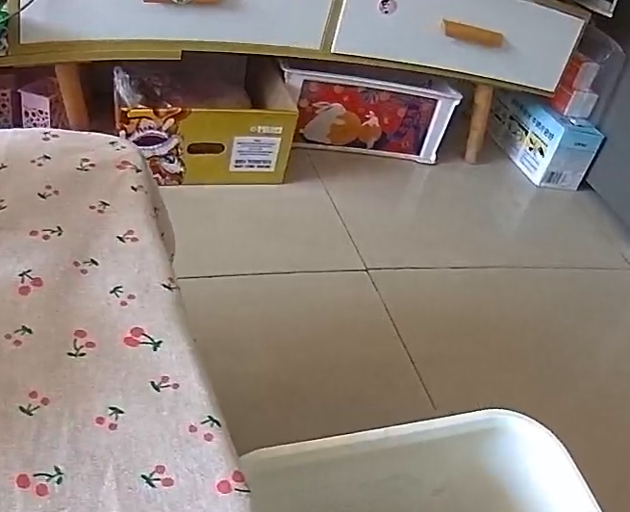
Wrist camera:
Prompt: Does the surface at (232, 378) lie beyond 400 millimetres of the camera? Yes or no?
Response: Yes.

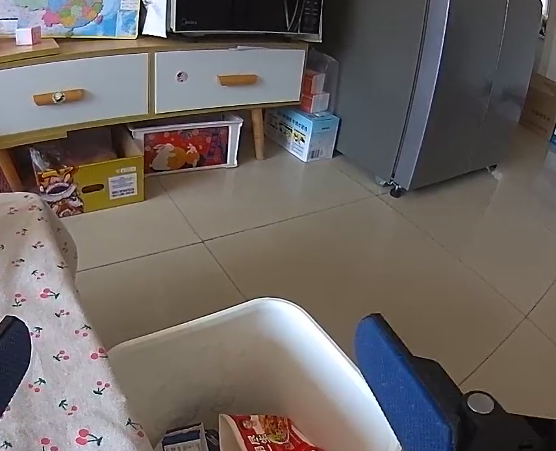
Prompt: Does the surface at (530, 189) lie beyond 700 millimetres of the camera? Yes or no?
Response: Yes.

